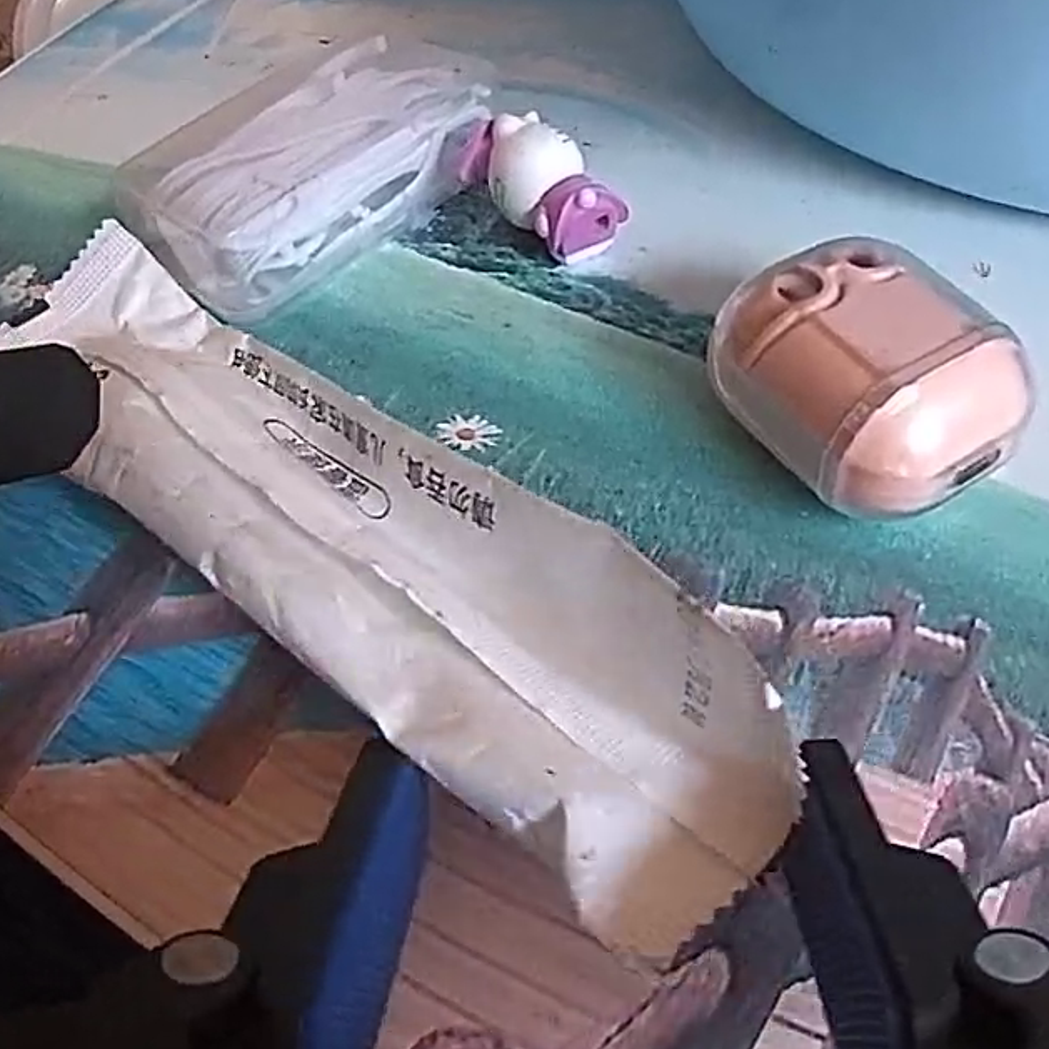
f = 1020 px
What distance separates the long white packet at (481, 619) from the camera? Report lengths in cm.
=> 12.7
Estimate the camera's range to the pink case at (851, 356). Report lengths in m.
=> 0.144
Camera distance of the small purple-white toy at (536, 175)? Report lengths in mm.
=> 195
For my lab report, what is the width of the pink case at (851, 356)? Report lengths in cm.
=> 4.6
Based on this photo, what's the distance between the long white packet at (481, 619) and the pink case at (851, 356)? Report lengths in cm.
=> 6.5
